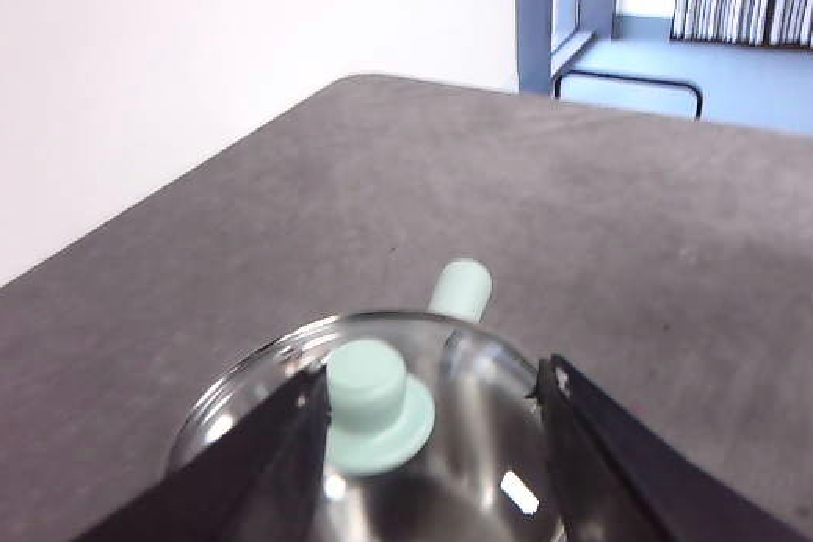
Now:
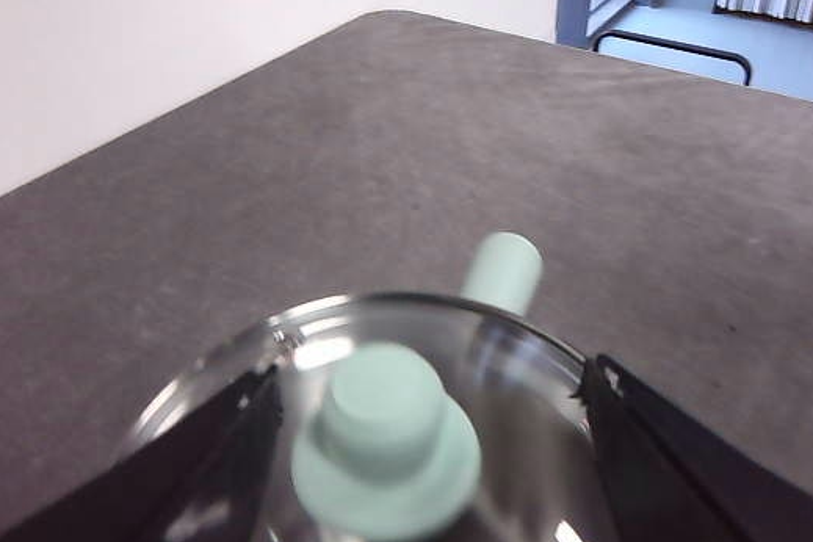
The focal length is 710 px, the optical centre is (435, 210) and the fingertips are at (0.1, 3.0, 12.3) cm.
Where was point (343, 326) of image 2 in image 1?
[335, 339]
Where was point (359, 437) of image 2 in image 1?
[345, 400]
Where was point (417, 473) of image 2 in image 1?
[390, 426]
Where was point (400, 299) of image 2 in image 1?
[377, 316]
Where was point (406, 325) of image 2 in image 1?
[383, 333]
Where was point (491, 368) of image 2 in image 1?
[453, 364]
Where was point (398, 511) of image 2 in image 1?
[375, 451]
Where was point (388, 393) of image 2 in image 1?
[364, 369]
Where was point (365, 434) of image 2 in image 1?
[349, 397]
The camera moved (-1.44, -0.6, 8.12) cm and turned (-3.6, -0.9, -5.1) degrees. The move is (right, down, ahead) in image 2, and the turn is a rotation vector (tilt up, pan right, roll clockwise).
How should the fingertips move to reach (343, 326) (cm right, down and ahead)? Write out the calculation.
Same point in image 1: (335, 339)
Lens distortion: small
Without the rotation = (335, 339) rotated by (3.6, 0.9, 5.1) degrees = (338, 284)
Disparity in y = 284 - 326 = -42 px
Pixels from centre = 284 - 210 = 74 px
Depth = (focal length × move down - pixels from centre × move ahead) / disparity = (710 × (-0.6) - 74 × 8.12) / (-42) = (-426 - 600.88) / (-42) = -1026.88 / (-42) = 24.4 cm
Right of the camera = (x - centre x) × depth / focal length = (343 - 435) × 24.4 / 710 = -3.2 cm
Down from the camera = (y - centre y) × depth / focal length = (326 - 210) × 24.4 / 710 = 4.0 cm
From the fingertips = (right, down, depth) - fingertips = (-3.2, 4.0, 24.4) - (0.1, 3.0, 12.3) = (-3.3, 1.0, 12.1) cm
Would closing now pinch that exact spot? no
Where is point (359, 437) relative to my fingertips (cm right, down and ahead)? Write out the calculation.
Same point in image 1: (345, 400)
Lens distortion: small
Without the rotation = (345, 400) rotated by (3.6, 0.9, 5.1) degrees = (343, 345)
Disparity in y = 345 - 437 = -92 px
Pixels from centre = 345 - 210 = 135 px
Depth = (focal length × move down - pixels from centre × move ahead) / disparity = (710 × (-0.6) - 135 × 8.12) / (-92) = (-426 - 1096.2) / (-92) = -1522.2 / (-92) = 16.5 cm
Right of the camera = (x - centre x) × depth / focal length = (359 - 435) × 16.5 / 710 = -1.8 cm
Down from the camera = (y - centre y) × depth / focal length = (437 - 210) × 16.5 / 710 = 5.3 cm
From the fingertips = (right, down, depth) - fingertips = (-1.8, 5.3, 16.5) - (0.1, 3.0, 12.3) = (-1.9, 2.3, 4.2) cm
Would closing now pinch that exact spot? no
